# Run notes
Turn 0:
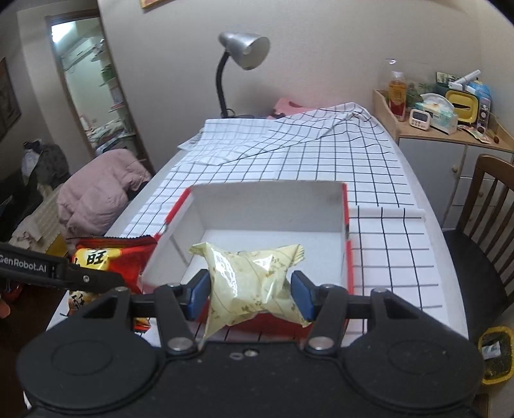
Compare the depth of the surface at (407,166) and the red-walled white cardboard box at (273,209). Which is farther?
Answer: The surface at (407,166).
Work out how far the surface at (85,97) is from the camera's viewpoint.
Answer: 116.7 in.
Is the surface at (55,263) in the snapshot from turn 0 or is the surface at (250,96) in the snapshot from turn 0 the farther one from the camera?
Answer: The surface at (250,96) in the snapshot from turn 0.
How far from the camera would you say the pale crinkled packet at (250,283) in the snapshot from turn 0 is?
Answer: 5.3 in.
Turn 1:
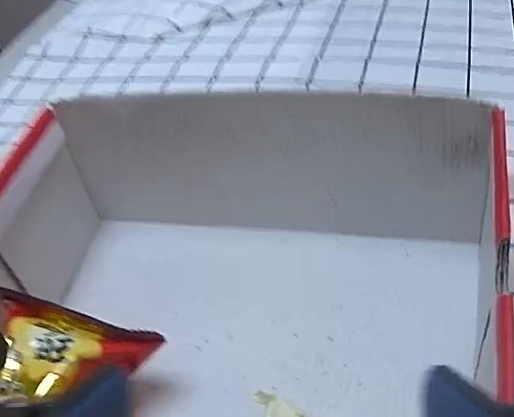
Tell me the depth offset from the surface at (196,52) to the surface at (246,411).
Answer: -11.4 in.
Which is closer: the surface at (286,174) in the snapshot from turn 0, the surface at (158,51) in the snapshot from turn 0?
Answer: The surface at (286,174) in the snapshot from turn 0.
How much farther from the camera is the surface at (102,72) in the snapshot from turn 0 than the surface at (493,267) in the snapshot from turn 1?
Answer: 77.4 in.
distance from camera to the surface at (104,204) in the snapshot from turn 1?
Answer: 16.4 in.
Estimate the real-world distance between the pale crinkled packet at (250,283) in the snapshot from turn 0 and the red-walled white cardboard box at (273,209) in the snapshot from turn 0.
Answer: 11.5 in.
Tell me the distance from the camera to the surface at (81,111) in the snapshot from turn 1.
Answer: 14.2 in.
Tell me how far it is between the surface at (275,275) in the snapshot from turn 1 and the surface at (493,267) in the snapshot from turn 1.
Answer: 6.1 in.
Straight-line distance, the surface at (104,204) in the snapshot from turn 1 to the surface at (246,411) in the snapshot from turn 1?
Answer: 7.5 in.
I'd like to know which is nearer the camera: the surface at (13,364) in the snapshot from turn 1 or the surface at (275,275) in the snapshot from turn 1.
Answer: The surface at (13,364) in the snapshot from turn 1.
